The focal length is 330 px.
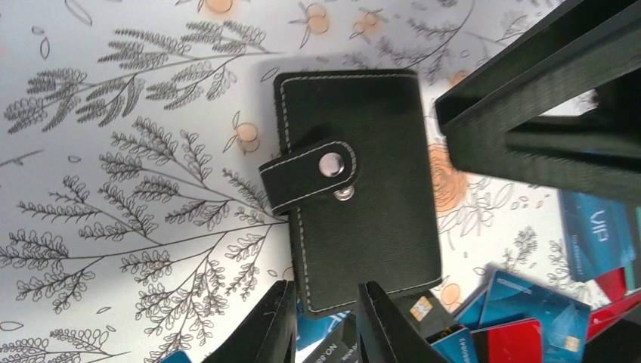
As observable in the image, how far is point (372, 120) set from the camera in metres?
0.149

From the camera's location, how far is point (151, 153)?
13.6 cm

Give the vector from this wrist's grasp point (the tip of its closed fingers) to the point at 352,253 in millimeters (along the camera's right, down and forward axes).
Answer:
(12, -2, 49)

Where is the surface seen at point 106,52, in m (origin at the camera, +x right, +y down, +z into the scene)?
(-0.088, -0.052, 0.132)

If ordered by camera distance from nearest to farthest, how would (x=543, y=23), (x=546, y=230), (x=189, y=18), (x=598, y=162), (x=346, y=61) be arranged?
1. (x=598, y=162)
2. (x=543, y=23)
3. (x=189, y=18)
4. (x=346, y=61)
5. (x=546, y=230)

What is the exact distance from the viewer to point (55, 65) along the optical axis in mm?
126

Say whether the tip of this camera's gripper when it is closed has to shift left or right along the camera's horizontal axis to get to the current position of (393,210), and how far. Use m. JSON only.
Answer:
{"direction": "right", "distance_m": 0.031}

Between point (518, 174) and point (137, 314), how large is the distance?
149 mm

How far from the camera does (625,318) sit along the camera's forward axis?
23.0cm

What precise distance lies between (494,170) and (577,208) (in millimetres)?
172

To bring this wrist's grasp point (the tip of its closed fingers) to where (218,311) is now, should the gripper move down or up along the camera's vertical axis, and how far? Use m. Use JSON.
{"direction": "down", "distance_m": 0.023}

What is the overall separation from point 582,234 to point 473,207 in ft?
0.304

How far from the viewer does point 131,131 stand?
134 mm

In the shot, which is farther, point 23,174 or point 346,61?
point 346,61

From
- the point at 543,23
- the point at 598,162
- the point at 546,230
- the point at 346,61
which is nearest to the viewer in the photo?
the point at 598,162

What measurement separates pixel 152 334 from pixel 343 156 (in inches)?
4.23

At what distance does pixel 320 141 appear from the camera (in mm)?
133

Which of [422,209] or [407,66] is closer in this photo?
[422,209]

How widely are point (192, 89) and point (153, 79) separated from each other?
0.016m

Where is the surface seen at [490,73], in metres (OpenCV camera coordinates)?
(0.061, -0.039, 0.118)

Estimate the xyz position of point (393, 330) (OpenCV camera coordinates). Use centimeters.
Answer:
(1.4, 2.9, 6.3)

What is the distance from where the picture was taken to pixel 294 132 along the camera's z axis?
138mm

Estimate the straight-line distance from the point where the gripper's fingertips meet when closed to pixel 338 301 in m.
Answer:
0.049

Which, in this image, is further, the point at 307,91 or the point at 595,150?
the point at 307,91

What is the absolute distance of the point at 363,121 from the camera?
148 mm

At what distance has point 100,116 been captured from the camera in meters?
0.130

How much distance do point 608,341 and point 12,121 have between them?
0.353 meters
